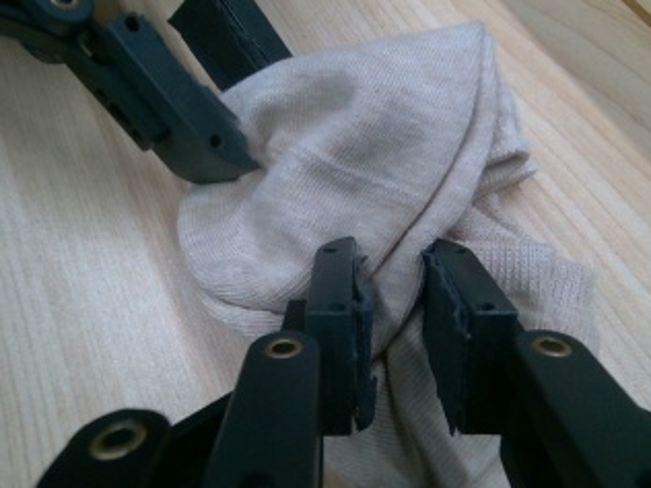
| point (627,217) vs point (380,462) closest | point (380,462) |
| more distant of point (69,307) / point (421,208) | point (69,307) |
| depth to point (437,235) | 9.0 centimeters |
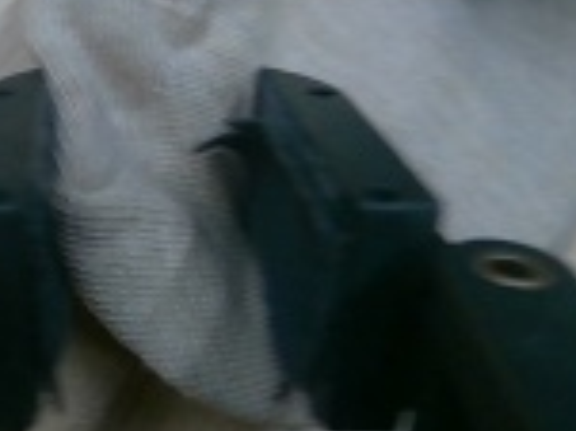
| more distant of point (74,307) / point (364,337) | point (74,307) |
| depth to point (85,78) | 9.3 centimeters |
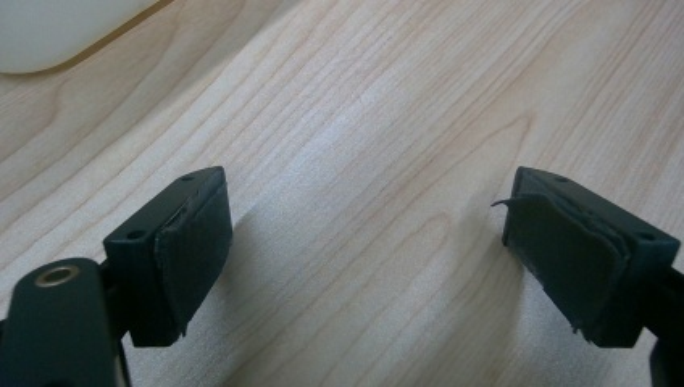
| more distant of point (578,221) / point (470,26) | point (470,26) |
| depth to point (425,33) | 13.6 centimeters |
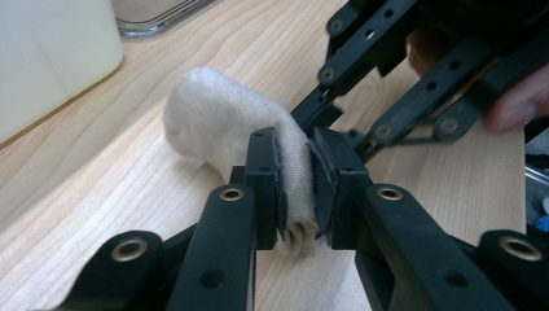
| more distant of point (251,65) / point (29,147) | point (251,65) |
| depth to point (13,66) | 13.2 centimeters |
